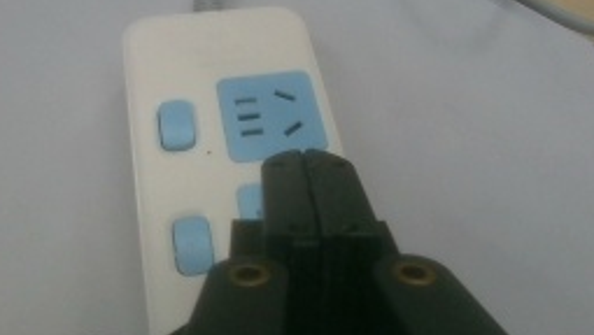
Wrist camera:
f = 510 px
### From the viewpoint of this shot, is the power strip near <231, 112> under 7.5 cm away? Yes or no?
no

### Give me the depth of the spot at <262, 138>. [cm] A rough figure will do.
Depth: 17 cm.

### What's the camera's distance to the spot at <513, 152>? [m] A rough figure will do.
That's 0.23 m.

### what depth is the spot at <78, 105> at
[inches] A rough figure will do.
Around 8 in.

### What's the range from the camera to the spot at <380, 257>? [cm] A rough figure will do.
Somewhere near 8 cm.

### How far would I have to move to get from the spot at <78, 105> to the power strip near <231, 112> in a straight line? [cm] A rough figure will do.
Just about 7 cm.

